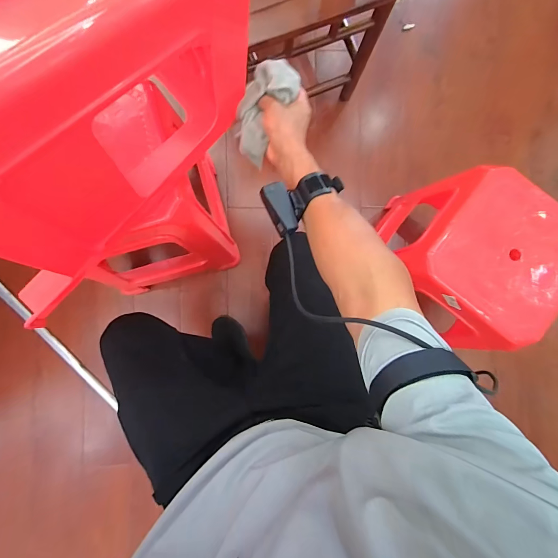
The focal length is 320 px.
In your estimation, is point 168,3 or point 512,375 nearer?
point 168,3

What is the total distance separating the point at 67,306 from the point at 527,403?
1518 mm

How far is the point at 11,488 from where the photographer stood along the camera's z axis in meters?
1.00

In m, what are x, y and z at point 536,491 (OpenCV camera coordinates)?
(0.137, 0.113, 0.170)

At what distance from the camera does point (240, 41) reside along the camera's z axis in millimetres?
393

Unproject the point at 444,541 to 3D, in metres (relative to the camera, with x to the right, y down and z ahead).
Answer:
(0.091, 0.144, 0.176)

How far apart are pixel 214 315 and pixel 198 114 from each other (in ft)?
2.09

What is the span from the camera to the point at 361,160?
101.3cm

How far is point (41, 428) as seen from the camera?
0.99m

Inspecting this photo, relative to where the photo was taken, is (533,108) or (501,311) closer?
(501,311)

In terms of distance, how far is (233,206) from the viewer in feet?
3.41

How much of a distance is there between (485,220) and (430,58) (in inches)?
32.07

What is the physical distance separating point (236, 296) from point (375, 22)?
0.82 meters

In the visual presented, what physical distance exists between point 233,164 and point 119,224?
2.084 feet

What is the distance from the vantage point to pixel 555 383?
102.6 cm

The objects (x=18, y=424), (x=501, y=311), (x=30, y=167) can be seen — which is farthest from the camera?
(x=18, y=424)

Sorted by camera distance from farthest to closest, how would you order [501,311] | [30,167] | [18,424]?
[18,424]
[501,311]
[30,167]

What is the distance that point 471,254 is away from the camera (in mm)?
597

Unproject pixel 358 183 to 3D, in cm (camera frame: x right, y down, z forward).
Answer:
(25.8, -31.0, 103.4)

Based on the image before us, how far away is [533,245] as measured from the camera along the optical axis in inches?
22.94

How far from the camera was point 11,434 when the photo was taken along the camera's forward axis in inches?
38.58

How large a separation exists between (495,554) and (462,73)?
4.192 ft

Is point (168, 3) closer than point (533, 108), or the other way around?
point (168, 3)
